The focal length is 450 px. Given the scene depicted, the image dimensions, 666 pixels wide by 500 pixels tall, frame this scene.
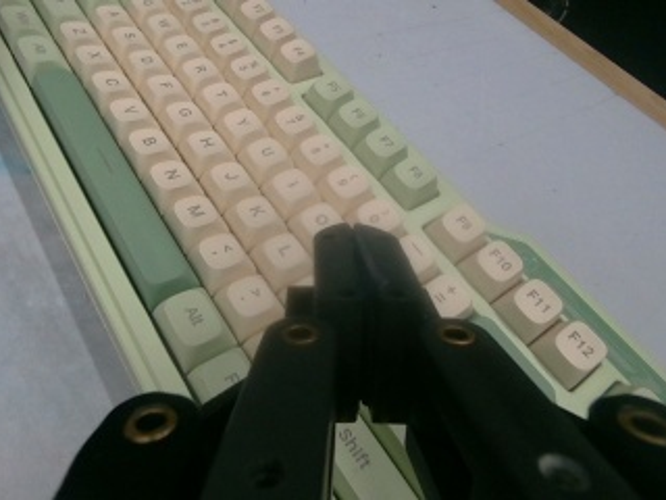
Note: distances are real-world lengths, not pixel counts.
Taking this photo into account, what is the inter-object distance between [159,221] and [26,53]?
0.10 metres

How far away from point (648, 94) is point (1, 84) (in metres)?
0.48

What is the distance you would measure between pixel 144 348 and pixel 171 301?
0.02 m

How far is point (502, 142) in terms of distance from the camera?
279 mm

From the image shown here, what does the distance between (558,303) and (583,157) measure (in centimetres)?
17.4

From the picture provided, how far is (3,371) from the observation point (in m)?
0.14

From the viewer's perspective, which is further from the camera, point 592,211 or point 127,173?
point 592,211

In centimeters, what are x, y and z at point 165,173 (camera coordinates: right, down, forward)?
(-6.1, -2.7, 16.1)

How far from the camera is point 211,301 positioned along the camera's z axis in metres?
0.14

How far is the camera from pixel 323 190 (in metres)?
0.17

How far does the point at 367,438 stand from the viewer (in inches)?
4.59

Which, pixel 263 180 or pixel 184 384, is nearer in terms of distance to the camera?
pixel 184 384

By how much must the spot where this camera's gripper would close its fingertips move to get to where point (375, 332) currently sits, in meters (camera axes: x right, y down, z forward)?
(0.003, 0.008, -0.033)

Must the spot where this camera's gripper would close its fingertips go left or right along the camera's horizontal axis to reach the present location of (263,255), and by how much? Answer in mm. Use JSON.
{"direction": "left", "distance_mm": 28}

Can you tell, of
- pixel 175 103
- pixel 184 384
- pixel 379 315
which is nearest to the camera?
pixel 379 315

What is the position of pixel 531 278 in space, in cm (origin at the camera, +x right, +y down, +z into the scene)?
(7.2, 1.0, 16.7)

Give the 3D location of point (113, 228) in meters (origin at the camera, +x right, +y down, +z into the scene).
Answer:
(-0.073, -0.007, 0.147)

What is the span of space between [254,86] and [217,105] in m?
0.02

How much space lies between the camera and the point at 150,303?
138mm

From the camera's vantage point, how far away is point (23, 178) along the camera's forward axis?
0.589ft

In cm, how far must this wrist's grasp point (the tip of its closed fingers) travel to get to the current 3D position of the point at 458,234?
7.2

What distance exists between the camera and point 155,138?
17.0cm

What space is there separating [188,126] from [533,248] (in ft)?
0.48

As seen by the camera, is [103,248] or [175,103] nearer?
[103,248]

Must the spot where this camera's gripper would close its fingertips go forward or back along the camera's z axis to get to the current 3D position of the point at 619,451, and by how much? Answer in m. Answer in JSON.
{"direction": "back", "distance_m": 0.056}

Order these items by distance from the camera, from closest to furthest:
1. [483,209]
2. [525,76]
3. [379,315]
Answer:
[379,315] → [483,209] → [525,76]

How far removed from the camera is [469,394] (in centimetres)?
6.1
